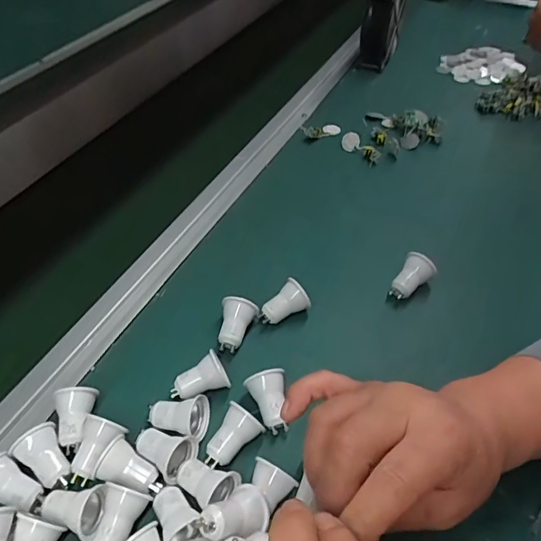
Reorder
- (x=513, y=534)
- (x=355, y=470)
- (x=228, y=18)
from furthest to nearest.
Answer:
(x=228, y=18) > (x=513, y=534) > (x=355, y=470)

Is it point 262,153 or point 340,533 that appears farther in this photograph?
point 262,153

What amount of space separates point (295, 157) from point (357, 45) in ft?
1.002

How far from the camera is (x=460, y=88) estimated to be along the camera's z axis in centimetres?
76.0

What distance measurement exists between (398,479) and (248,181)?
17.91 inches

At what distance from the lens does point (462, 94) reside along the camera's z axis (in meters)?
0.754

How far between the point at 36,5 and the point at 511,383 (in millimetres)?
1344

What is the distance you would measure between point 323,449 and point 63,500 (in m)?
0.192

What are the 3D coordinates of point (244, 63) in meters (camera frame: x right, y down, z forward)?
(-0.052, -0.410, 0.938)

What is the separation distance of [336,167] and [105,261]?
1.622 ft

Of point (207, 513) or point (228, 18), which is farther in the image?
point (228, 18)

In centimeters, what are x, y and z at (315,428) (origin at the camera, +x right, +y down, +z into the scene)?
(2.4, 8.6, 25.7)

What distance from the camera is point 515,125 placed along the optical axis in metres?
0.666

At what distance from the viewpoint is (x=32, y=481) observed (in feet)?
1.097

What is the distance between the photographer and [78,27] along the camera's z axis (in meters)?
1.209

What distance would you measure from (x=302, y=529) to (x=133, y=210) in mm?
786

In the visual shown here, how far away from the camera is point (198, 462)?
339mm

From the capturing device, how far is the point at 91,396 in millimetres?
368

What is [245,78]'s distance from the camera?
0.964m

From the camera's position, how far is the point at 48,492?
1.095 feet

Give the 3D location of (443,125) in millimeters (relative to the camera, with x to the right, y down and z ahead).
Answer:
(236, -198, 647)

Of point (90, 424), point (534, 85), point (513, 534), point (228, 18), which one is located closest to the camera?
point (513, 534)
